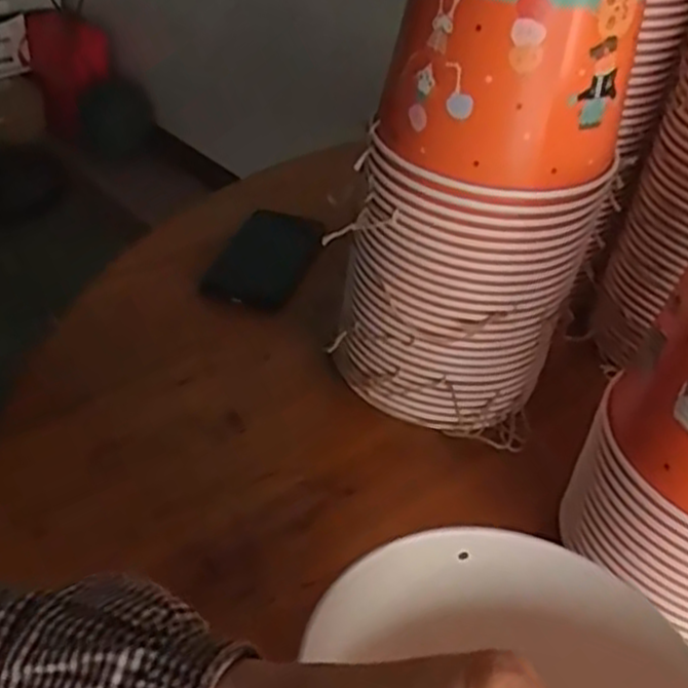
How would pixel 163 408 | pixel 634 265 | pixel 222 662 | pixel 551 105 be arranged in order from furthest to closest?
1. pixel 634 265
2. pixel 163 408
3. pixel 551 105
4. pixel 222 662

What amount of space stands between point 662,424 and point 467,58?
0.749 feet

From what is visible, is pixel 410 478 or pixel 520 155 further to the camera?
pixel 410 478

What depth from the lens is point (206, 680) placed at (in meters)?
0.238

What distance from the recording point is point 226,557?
1.617 ft

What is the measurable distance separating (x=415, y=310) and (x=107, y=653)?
1.180 ft

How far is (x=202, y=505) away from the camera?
521mm

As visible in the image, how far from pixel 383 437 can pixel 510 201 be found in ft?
0.649

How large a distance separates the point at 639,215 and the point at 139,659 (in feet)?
1.826

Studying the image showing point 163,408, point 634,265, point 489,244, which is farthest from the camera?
point 634,265

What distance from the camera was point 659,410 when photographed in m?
0.445

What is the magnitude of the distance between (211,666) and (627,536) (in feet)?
1.020

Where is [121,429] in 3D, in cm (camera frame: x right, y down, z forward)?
(-16.1, 6.2, 56.9)

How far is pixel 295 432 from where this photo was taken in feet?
1.947

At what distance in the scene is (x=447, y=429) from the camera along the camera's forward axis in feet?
1.990

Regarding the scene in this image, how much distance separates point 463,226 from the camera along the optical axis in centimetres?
52.4

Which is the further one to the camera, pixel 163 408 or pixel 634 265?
pixel 634 265

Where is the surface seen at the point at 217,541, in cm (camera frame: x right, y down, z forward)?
(-8.0, 12.5, 50.2)

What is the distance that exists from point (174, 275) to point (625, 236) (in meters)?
0.396

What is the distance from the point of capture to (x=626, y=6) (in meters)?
0.453

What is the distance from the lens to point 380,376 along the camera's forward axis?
0.602 meters

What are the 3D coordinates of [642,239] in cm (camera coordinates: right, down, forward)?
(23.9, -8.4, 66.6)
